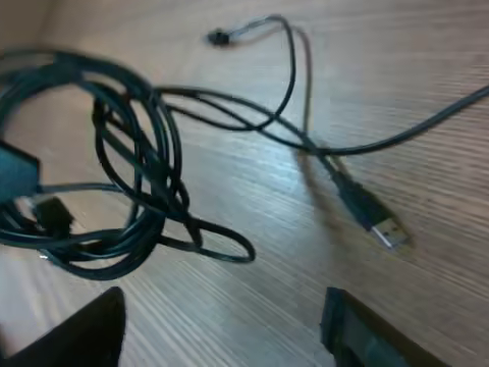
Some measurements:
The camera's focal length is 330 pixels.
Straight-line distance, gripper fingertips to the silver USB plug at <383, 226>? A rough figure will do. Spell it out. five inches
